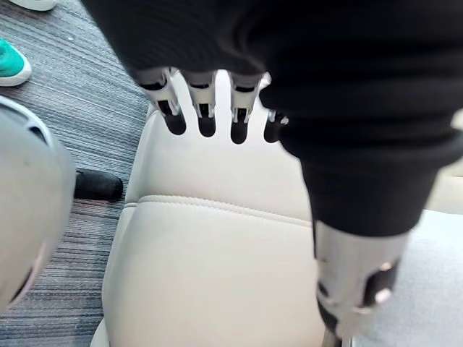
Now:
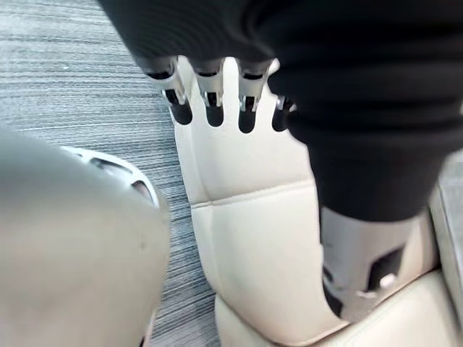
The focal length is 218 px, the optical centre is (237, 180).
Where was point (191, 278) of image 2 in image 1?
[90, 287]
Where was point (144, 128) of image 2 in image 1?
[118, 118]
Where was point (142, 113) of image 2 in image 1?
[123, 105]
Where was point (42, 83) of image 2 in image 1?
[41, 41]
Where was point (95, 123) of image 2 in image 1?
[70, 94]
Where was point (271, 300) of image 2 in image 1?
[134, 319]
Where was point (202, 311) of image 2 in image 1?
[84, 330]
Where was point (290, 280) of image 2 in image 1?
[162, 302]
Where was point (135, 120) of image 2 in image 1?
[113, 108]
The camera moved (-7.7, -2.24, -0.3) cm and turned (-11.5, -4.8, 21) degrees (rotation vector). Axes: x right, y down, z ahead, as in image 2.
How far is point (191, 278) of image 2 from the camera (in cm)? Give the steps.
Same point in image 1: (90, 287)
Lens distortion: small
With the camera's turn undone = (90, 287) rotated by (11.5, 4.8, -21) degrees = (160, 270)
Disparity in x = 160 − 191 = -31 px
Pixels from centre = 160 − 237 = -77 px
Depth = (focal length × move right − pixels from centre × move ahead) / disparity = (218 × (-7.7) − (-77) × (-0.3)) / (-31) = (-1678.6 − 23.1) / (-31) = -1701.7 / (-31) = 54.9 cm
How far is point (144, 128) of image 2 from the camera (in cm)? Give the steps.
Same point in image 1: (118, 118)
Lens distortion: small
With the camera's turn undone = (118, 118) rotated by (11.5, 4.8, -21) degrees = (112, 118)
Disparity in x = 112 − 144 = -32 px
Pixels from centre = 112 − 237 = -125 px
Depth = (focal length × move right − pixels from centre × move ahead) / disparity = (218 × (-7.7) − (-125) × (-0.3)) / (-32) = (-1678.6 − 37.5) / (-32) = -1716.1 / (-32) = 53.6 cm
